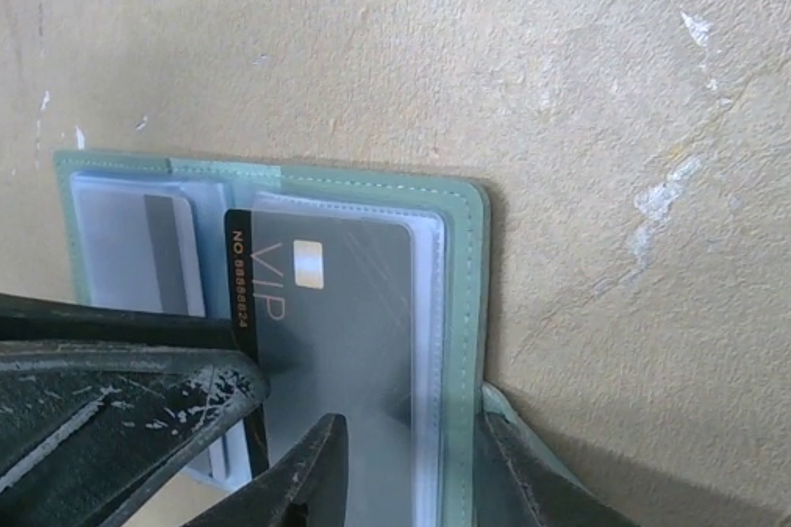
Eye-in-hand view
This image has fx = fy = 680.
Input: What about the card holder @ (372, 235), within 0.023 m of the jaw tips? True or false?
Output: False.
